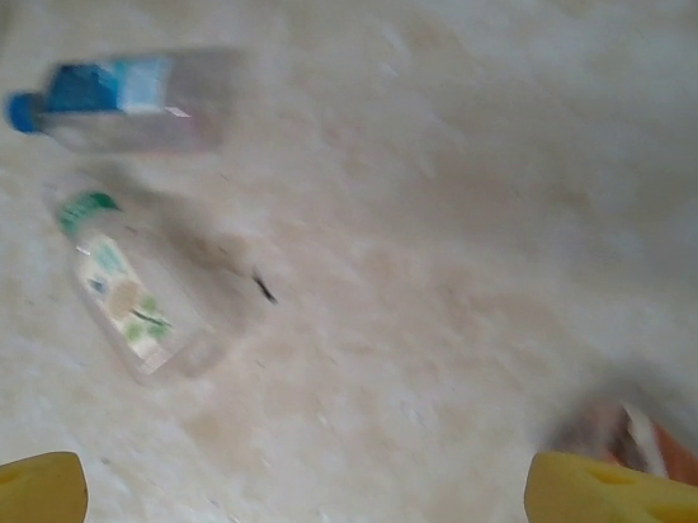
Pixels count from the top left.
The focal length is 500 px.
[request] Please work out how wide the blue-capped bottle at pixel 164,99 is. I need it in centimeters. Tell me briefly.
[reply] 6.4 centimetres
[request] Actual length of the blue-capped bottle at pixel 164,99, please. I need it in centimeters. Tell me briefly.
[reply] close to 16.3 centimetres
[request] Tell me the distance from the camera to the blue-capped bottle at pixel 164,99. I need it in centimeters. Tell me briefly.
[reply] I'd say 31.2 centimetres.
